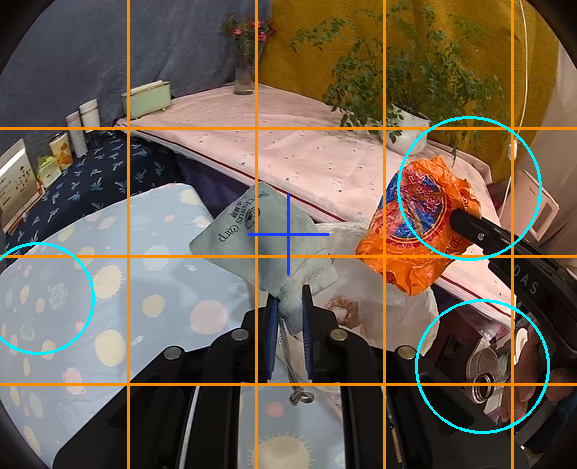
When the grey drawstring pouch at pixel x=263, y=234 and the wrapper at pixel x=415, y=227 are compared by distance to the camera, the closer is the grey drawstring pouch.
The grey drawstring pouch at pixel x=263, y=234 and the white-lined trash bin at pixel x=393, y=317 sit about 33 cm from each other.
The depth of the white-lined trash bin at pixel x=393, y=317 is 35 cm.
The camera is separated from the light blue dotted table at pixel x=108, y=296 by 23 cm.
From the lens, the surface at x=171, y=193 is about 40 cm away.
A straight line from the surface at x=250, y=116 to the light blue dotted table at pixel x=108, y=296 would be 65 cm long.
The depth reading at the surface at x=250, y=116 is 65 cm.
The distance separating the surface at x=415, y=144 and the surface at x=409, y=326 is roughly 52 cm.
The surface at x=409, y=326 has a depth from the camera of 29 cm.
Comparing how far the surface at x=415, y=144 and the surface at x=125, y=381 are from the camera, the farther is the surface at x=415, y=144.
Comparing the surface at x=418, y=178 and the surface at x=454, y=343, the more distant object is the surface at x=454, y=343.
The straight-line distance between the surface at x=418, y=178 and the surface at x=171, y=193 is 42 cm.
